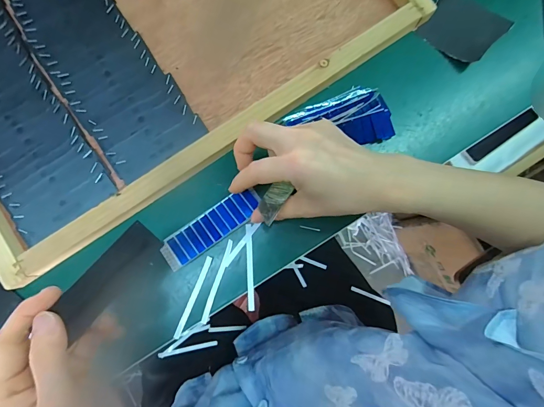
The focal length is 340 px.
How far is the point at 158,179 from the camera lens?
0.301 m

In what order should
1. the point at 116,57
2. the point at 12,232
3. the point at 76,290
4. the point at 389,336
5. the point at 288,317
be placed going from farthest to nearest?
the point at 288,317, the point at 116,57, the point at 12,232, the point at 389,336, the point at 76,290

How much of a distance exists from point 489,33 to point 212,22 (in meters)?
0.285

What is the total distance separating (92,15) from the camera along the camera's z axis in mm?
333

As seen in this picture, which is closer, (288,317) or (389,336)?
(389,336)

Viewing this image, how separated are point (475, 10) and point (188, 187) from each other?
0.347 m

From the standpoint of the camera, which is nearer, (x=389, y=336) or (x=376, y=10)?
(x=389, y=336)

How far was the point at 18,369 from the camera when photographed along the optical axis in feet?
0.672

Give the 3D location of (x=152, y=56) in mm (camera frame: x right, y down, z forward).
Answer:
(-120, -148, 334)

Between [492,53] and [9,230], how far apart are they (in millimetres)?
499

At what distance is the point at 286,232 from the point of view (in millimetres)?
321

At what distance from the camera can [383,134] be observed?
0.328 m

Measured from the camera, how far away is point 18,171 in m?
0.312

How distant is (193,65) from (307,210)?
192mm

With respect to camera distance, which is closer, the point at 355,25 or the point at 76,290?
the point at 76,290

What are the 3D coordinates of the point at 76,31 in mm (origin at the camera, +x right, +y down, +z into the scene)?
(-198, -175, 332)

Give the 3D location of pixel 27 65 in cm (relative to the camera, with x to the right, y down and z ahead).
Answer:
(-24.2, -13.7, 32.4)

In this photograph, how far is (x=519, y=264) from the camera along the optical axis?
0.739 ft

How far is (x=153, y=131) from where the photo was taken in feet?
1.053

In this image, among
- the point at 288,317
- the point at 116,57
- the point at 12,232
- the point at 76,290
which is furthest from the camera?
the point at 288,317

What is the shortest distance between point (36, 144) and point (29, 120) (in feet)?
0.083

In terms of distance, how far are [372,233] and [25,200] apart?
0.933 m

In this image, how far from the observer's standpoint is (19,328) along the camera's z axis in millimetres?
207
